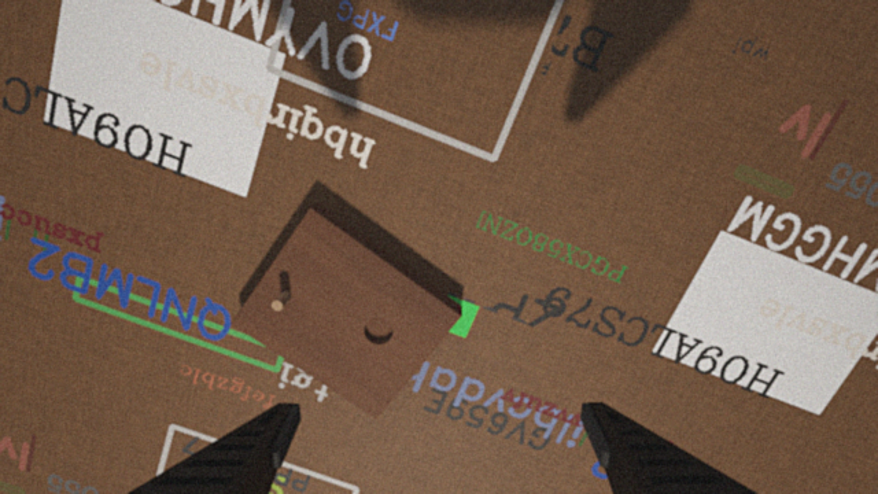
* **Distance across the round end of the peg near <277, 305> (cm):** 0.5
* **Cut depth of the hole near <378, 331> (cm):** 0.4
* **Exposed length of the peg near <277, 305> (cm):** 1.2
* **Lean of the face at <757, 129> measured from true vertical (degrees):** 90
